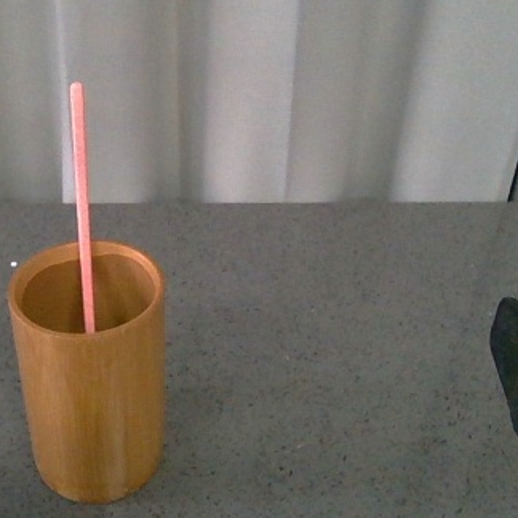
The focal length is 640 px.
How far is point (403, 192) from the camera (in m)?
0.661
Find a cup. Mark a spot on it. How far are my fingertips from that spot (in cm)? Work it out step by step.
Where the fingertips would meet: pixel (215, 314), depth ≈ 10.0 cm
Cup: pixel (91, 386), depth ≈ 32.1 cm
Forward = object depth - fingertip depth = 32.1 - 10.0 = 22.1 cm
Right of the fingertips ≈ -4.5 cm
Down from the fingertips ≈ 8.6 cm
Total distance = √(forward² + right² + down²) = √(22.1² + (-4.5)² + 8.6²) = 24.1 cm
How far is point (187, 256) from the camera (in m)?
0.576
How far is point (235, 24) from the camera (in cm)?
56.4
